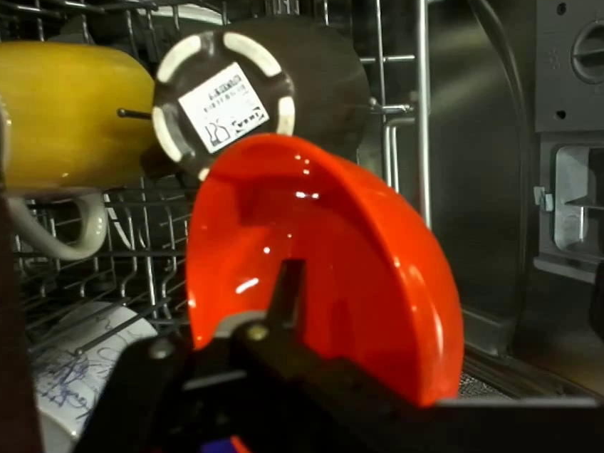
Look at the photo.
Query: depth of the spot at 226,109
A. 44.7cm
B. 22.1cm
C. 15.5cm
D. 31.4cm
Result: B.
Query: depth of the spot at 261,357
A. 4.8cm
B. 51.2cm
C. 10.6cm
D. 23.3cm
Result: C.
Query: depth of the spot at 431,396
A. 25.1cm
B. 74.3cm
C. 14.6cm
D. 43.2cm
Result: C.
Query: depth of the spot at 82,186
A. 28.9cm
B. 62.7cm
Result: A.
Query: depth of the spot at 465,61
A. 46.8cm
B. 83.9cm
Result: A.
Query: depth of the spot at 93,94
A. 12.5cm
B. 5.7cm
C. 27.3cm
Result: C.
